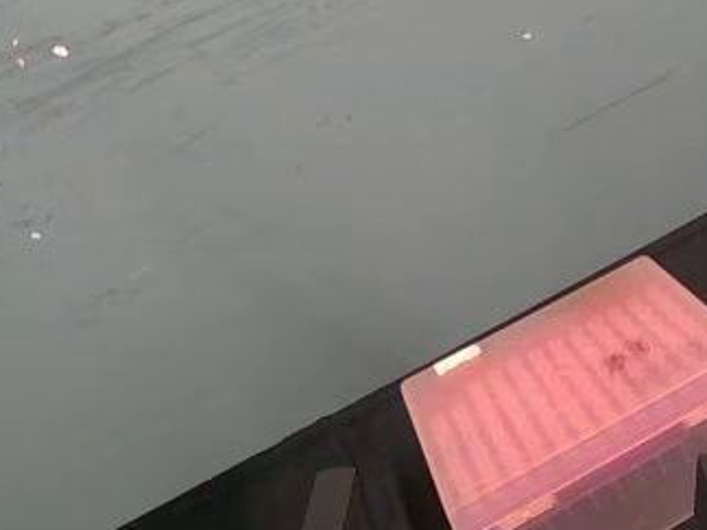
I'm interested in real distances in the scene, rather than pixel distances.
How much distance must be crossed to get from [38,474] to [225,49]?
36.5 centimetres

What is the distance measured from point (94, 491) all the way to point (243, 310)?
0.627 feet

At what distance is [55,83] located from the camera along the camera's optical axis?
610 millimetres

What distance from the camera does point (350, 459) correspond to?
46.2cm

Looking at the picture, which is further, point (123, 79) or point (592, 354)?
point (123, 79)

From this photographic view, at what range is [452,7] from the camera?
627 millimetres

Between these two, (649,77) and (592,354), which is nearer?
(592,354)

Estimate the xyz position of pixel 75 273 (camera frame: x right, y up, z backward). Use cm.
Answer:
(-19.7, -0.4, -66.9)

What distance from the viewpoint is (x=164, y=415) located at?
2.398 ft

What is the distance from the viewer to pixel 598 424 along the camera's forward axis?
0.298m

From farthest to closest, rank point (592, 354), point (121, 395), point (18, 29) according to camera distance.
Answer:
point (121, 395), point (18, 29), point (592, 354)

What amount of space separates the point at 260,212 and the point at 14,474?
27.9 centimetres

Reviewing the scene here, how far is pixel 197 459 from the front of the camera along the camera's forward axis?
75.0cm

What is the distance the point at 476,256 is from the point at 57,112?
0.331 m

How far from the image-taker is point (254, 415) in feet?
2.434

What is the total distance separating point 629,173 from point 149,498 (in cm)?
47.4

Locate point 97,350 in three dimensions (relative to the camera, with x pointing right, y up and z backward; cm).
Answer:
(-18.8, -6.1, -69.8)

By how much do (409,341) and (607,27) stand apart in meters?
0.304

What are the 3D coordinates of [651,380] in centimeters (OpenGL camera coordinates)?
(10.4, -4.1, -29.8)

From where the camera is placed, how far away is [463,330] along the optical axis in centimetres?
73.8

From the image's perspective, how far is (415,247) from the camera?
0.703 meters

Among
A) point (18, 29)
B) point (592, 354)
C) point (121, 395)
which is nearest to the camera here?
point (592, 354)

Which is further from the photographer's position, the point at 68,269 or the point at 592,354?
the point at 68,269
